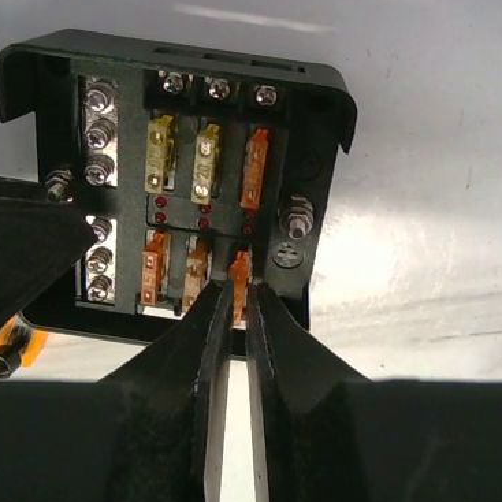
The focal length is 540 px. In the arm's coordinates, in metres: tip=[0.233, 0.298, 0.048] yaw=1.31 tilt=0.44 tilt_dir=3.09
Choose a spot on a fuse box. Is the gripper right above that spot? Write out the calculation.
Fuse box: pixel (177, 190)
Spot straight below the gripper: (231, 278)
Error right in the image: about -0.015 m
Error up in the image: about 0.026 m
Image right, in the arm's axes = (cos(yaw), sin(yaw)) = (cos(1.31), sin(1.31)) = (0.258, 0.966)
Image up, in the arm's axes = (-sin(yaw), cos(yaw)) = (-0.966, 0.258)
Move = error right * image right + error up * image up = -0.015 * (0.258, 0.966) + 0.026 * (-0.966, 0.258) = (-0.029, -0.008) m
Goal = tip + move = (0.233, 0.298) + (-0.029, -0.008) = (0.204, 0.290) m
Distance to move = sqrt((-0.029)^2 + (-0.008)^2) = 0.030 m
Lined up (within 0.02 m)? 0.030 >= 0.02, so no
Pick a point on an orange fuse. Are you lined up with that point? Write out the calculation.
Orange fuse: pixel (241, 268)
Spot straight below the gripper: (231, 278)
Error right in the image: about 0.002 m
Error up in the image: about 0.003 m
Image right, in the arm's axes = (cos(yaw), sin(yaw)) = (cos(1.31), sin(1.31)) = (0.258, 0.966)
Image up, in the arm's axes = (-sin(yaw), cos(yaw)) = (-0.966, 0.258)
Move = error right * image right + error up * image up = 0.002 * (0.258, 0.966) + 0.003 * (-0.966, 0.258) = (-0.002, 0.003) m
Goal = tip + move = (0.233, 0.298) + (-0.002, 0.003) = (0.231, 0.301) m
Distance to move = sqrt((-0.002)^2 + 0.003^2) = 0.004 m
Lined up (within 0.02 m)? 0.004 < 0.02, so yes
